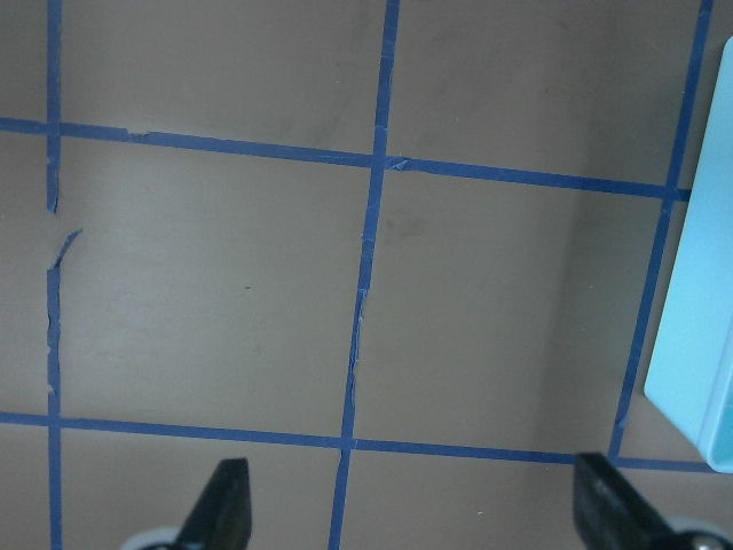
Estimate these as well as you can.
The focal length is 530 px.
Q: What's the camera's distance to the point at (13, 71) (mm)?
A: Around 389 millimetres
Q: i need the depth for the point at (121, 31)
Give it in mm.
A: Around 387 millimetres
Q: please estimate depth for the point at (432, 196)
Give it in mm.
A: Around 422 millimetres
Q: So how far away from us is the point at (26, 470) in this picture (mm)?
A: Around 454 millimetres
Q: What is the true 3D distance from the point at (432, 196) to the point at (93, 400) (mm)?
A: Around 330 millimetres
Q: Distance of the point at (381, 163) from the lens (mm)?
A: Around 415 millimetres
Q: What's the camera depth reading for the point at (93, 400) (mm)?
A: Around 444 millimetres
Q: For this image, determine the depth of the point at (620, 36). Give it in mm.
A: Around 404 millimetres
